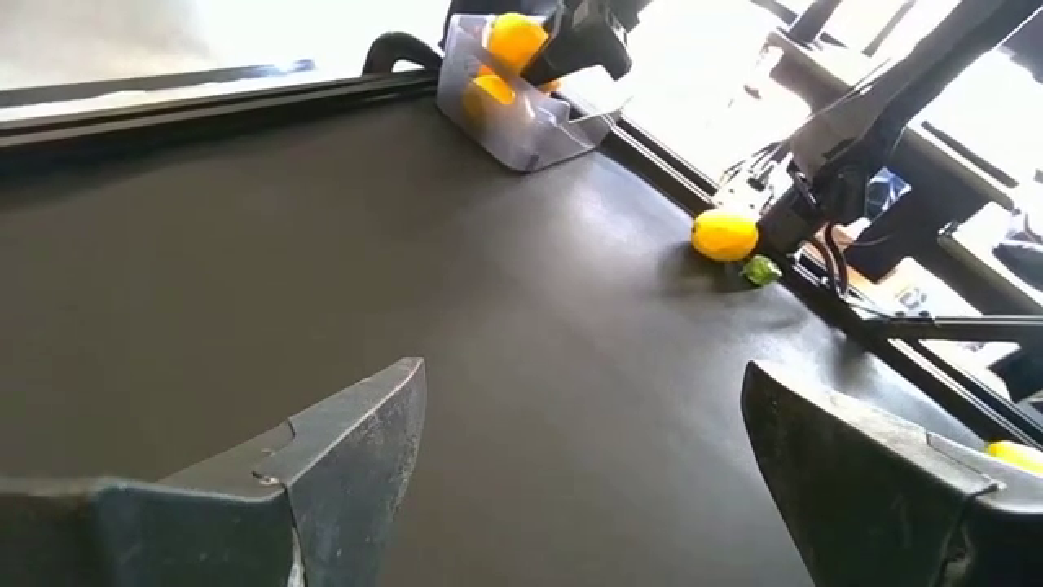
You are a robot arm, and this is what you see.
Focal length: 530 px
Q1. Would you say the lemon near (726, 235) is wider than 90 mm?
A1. No.

